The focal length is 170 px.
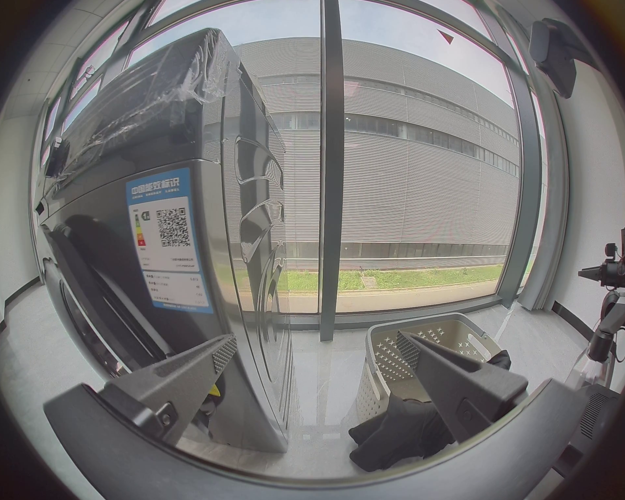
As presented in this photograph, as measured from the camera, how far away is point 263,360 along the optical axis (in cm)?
21.8

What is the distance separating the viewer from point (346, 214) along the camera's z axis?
0.758 m

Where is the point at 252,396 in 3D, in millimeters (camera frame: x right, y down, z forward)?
(-75, 185, 166)

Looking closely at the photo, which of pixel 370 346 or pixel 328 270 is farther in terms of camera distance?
pixel 328 270

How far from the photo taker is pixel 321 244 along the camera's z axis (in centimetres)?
69.1

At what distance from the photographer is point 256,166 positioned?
0.645 ft

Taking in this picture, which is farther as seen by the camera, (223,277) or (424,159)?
(424,159)

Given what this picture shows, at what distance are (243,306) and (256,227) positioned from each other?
0.101m

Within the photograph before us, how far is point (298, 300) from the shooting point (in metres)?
0.895

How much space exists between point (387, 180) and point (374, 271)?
454 mm

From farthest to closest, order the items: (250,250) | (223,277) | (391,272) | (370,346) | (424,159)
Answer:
(391,272) → (424,159) → (370,346) → (250,250) → (223,277)

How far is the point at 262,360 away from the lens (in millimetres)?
212

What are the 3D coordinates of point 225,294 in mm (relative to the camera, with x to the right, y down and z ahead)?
(-70, 35, 125)

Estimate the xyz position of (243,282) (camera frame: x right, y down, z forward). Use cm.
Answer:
(-7.0, 3.4, 16.5)

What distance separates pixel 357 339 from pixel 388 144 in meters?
0.948

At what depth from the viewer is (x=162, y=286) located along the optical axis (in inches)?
4.32

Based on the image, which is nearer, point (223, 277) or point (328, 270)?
point (223, 277)

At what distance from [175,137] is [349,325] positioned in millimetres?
973

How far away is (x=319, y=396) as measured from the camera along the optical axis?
515 mm

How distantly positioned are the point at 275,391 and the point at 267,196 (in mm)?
363

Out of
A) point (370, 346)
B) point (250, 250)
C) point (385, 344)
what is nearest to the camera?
point (250, 250)

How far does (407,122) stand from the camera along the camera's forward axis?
60.3cm

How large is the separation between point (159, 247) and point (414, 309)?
118.8cm
